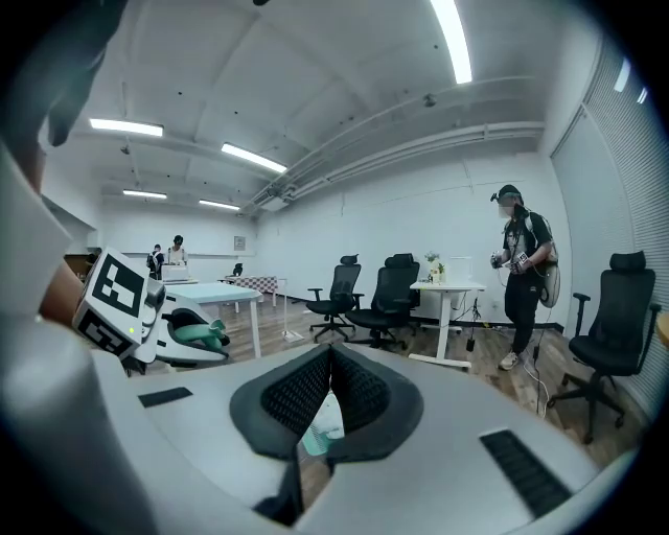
(1) Less than 4 ft from the camera: is that where point (406,190) is? (yes/no)
Solution: No
(2) In this image, which is closer: point (468,357) or point (271,255)?
Solution: point (468,357)
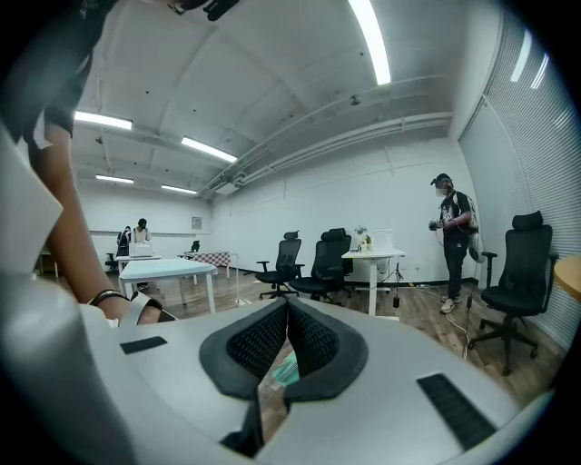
(3) Less than 1 ft from the camera: is that where the white table located at (162,269) is? (yes/no)
Solution: No
(4) In this image, which is closer: point (334,219) or point (261,202)?
Solution: point (334,219)
